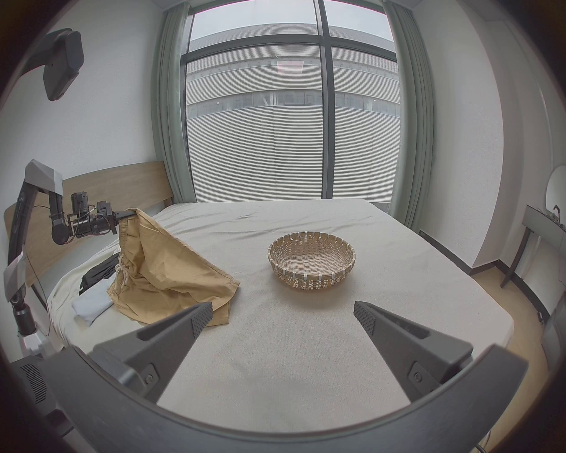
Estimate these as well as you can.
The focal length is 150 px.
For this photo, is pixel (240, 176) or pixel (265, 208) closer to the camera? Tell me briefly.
Should be pixel (265, 208).
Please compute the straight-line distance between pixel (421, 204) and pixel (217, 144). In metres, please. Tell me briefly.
Around 2.12 metres.
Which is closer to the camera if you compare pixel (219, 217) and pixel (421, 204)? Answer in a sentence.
Pixel (219, 217) is closer to the camera.
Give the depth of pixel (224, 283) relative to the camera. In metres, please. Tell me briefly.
Approximately 0.39 metres.
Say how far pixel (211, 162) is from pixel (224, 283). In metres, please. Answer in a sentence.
The distance is about 1.40 metres.
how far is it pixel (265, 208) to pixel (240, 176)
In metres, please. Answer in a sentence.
They're about 0.55 metres apart.
